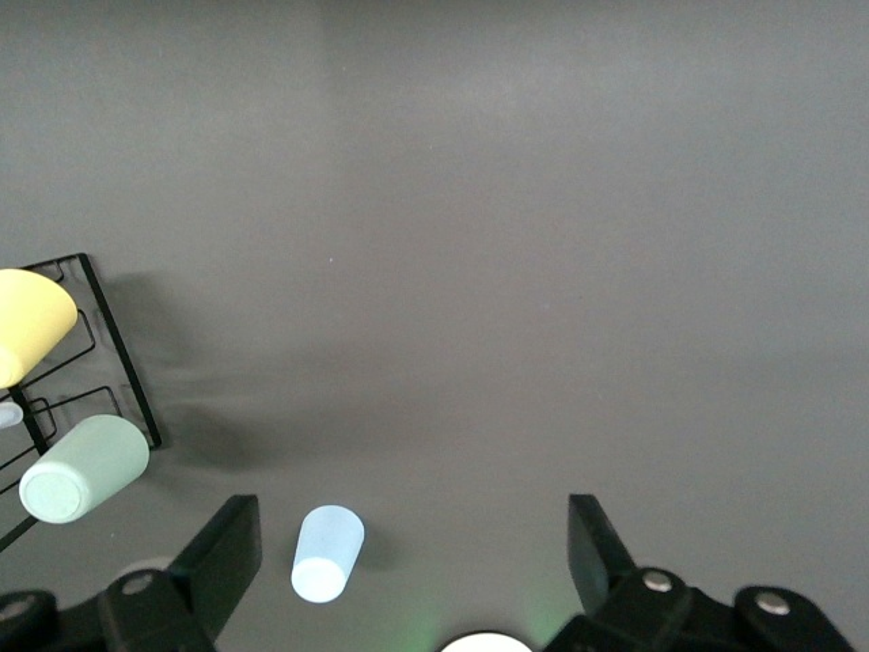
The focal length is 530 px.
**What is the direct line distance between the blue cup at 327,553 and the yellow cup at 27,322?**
13.8 inches

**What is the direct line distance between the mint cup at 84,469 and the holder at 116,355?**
6.3 inches

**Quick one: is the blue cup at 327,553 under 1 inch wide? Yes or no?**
no

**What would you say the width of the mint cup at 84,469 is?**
2.6 inches

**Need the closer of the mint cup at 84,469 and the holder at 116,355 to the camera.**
the mint cup

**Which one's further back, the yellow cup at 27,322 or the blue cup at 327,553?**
the blue cup

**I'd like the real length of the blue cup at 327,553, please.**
4.2 inches

